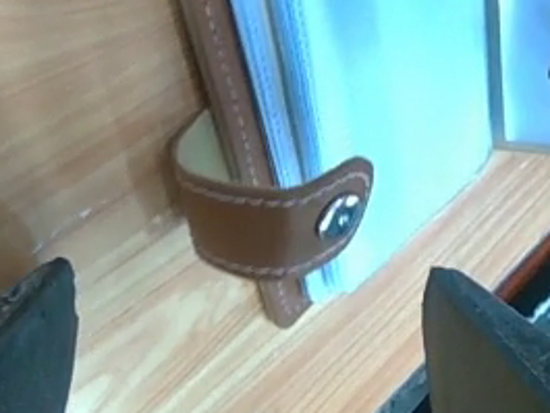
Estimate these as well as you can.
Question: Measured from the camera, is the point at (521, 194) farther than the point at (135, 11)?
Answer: Yes

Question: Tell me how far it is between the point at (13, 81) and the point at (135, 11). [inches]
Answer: Around 1 inch

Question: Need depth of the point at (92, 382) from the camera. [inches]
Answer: Around 7 inches

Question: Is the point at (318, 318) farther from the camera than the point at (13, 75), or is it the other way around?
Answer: The point at (318, 318)

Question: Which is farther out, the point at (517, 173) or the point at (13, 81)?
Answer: The point at (517, 173)

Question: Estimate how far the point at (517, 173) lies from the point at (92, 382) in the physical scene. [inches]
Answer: Around 6 inches

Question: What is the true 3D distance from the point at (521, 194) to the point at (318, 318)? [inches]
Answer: Around 4 inches

